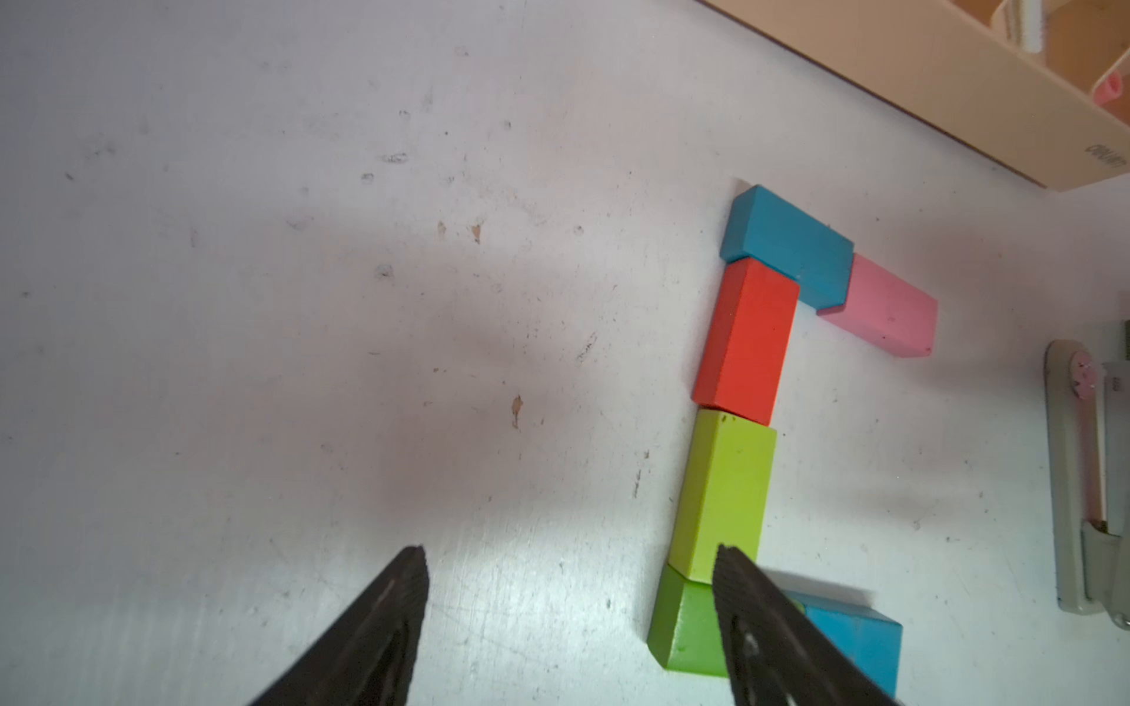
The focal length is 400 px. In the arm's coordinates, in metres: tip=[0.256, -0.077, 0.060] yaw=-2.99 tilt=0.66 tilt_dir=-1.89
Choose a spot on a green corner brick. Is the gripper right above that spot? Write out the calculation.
Green corner brick: at (679, 629)
Going straight down, the gripper lands at: (522, 514)
Offset right in the picture ≈ 0.055 m
Offset up in the picture ≈ -0.040 m
Picture right, in the arm's axes = (cos(yaw), sin(yaw)) = (cos(-2.99), sin(-2.99)) = (-0.989, -0.151)
Picture up, in the arm's axes = (-sin(yaw), cos(yaw)) = (0.151, -0.989)
Move = offset right × picture right + offset up × picture up = 0.055 × (-0.989, -0.151) + (-0.040) × (0.151, -0.989) = (-0.060, 0.031) m
Target = tip + move = (0.256, -0.077) + (-0.060, 0.031) = (0.196, -0.046) m
Distance to move = √((-0.060)² + 0.031²) = 0.068 m
Lined up (within 0.02 m)? 0.068 ≥ 0.02, so no
